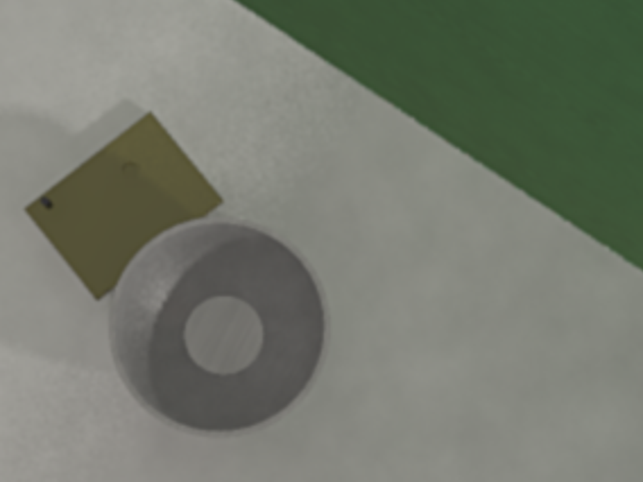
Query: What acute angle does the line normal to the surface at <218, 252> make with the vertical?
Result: 58 deg
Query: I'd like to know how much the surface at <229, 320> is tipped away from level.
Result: 0 deg
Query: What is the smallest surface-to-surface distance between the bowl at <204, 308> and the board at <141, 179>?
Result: 2.8 centimetres
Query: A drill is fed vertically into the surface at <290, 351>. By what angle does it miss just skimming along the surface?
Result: 36 deg
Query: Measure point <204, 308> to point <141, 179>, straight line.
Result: 10.3 centimetres
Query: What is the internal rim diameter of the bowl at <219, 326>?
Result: 13.4 centimetres
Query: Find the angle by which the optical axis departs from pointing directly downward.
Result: 12 deg
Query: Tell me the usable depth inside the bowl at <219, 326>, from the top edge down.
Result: 6.7 centimetres
